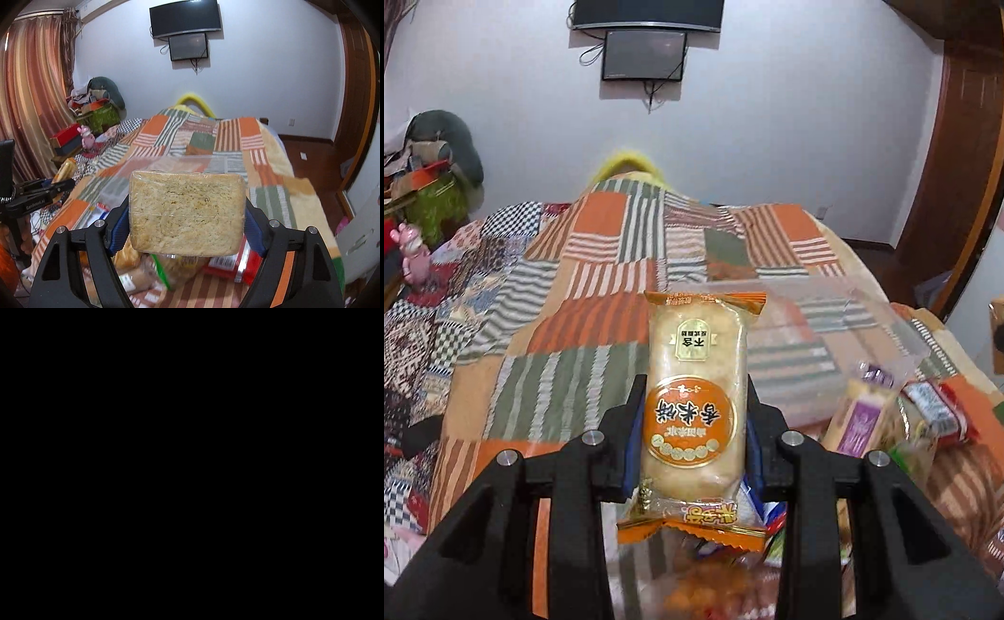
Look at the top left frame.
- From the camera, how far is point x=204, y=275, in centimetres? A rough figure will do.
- about 16cm
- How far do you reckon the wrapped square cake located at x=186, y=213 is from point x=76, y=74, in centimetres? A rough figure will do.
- about 256cm
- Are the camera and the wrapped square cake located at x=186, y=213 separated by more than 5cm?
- yep
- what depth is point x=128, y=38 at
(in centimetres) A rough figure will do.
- about 122cm
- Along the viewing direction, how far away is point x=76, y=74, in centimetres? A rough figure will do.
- about 149cm
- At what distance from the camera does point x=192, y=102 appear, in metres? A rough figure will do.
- about 1.58m
